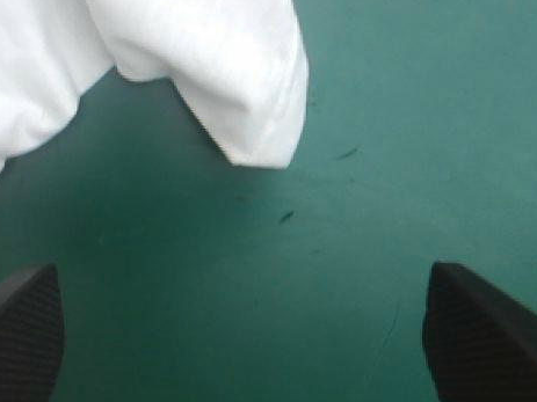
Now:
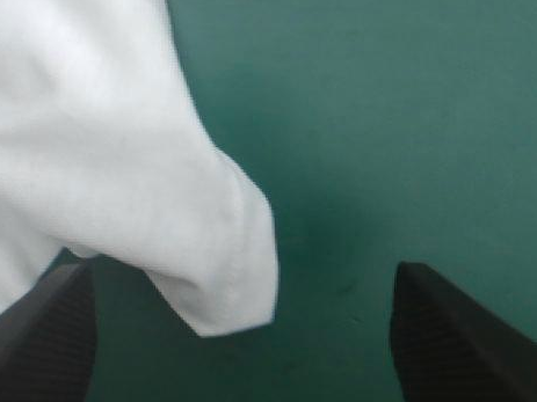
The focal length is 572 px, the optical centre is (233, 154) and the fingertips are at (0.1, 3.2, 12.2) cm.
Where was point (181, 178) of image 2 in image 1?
[255, 6]
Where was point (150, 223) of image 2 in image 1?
[220, 42]
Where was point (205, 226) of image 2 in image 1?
[266, 57]
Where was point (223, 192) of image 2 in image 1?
[285, 31]
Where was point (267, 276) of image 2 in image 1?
[297, 119]
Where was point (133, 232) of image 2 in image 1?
[204, 47]
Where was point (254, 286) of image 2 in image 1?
[286, 125]
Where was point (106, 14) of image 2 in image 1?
out of view
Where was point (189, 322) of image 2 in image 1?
[227, 147]
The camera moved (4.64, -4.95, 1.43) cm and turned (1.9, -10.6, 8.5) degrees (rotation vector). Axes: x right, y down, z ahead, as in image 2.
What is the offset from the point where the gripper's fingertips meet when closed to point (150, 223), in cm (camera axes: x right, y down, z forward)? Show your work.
In image 1: (220, 42)
Lens distortion: small
Without the rotation = (220, 42) rotated by (-1.9, 10.6, -8.5) degrees = (311, 56)
Disparity in y = 56 - 223 = -167 px
Pixels from centre = 56 - 154 = -98 px
Depth = (focal length * move down - pixels from centre * move ahead) / disparity = (572 * (-4.95) - (-98) * 1.43) / (-167) = (-2831.4 - (-140.14)) / (-167) = -2691.26 / (-167) = 16.1 cm
Right of the camera = (x - centre x) * depth / focal length = (150 - 233) * 16.1 / 572 = -2.3 cm
Down from the camera = (y - centre y) * depth / focal length = (223 - 154) * 16.1 / 572 = 1.9 cm
Offset = (right, down, depth) - fingertips = (-2.3, 1.9, 16.1) - (0.1, 3.2, 12.2) = (-2.4, -1.3, 3.9) cm
Would closing now pinch that exact spot? no
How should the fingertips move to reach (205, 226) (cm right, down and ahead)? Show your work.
In image 1: (266, 57)
Lens distortion: small
Without the rotation = (266, 57) rotated by (-1.9, 10.6, -8.5) degrees = (360, 62)
Disparity in y = 62 - 226 = -164 px
Pixels from centre = 62 - 154 = -92 px
Depth = (focal length * move down - pixels from centre * move ahead) / disparity = (572 * (-4.95) - (-92) * 1.43) / (-164) = (-2831.4 - (-131.56)) / (-164) = -2699.84 / (-164) = 16.5 cm
Right of the camera = (x - centre x) * depth / focal length = (205 - 233) * 16.5 / 572 = -0.8 cm
Down from the camera = (y - centre y) * depth / focal length = (226 - 154) * 16.5 / 572 = 2.1 cm
Offset = (right, down, depth) - fingertips = (-0.8, 2.1, 16.5) - (0.1, 3.2, 12.2) = (-0.9, -1.1, 4.3) cm
Would closing now pinch that exact spot? no
